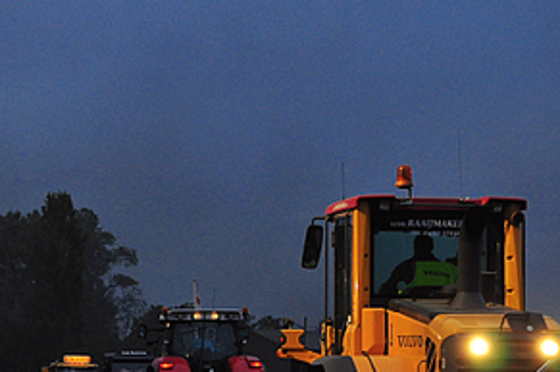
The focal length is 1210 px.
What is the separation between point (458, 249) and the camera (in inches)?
447

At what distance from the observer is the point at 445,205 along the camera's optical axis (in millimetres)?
11490

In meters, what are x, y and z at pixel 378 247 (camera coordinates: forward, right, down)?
(11.34, 0.92, 0.58)

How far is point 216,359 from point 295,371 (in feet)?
37.4

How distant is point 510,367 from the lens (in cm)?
987

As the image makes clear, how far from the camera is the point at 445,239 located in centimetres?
1147

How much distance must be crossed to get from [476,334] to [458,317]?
0.33 meters

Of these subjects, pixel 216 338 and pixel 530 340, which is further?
pixel 216 338

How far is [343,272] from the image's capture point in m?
11.7

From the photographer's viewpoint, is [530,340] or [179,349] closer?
[530,340]

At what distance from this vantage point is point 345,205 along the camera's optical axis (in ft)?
38.2

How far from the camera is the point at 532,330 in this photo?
1003cm

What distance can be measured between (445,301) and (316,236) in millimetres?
1639

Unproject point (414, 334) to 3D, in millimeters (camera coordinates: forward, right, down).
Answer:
(10360, 1153, 1270)

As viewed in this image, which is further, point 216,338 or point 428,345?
point 216,338

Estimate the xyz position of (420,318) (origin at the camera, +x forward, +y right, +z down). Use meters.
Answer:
(10.39, 1.21, 1.14)

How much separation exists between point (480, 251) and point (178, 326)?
1435cm

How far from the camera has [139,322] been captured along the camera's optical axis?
2487 centimetres

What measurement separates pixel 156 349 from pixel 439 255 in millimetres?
15420

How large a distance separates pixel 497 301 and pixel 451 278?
0.48 meters

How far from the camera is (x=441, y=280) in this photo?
11.3 m
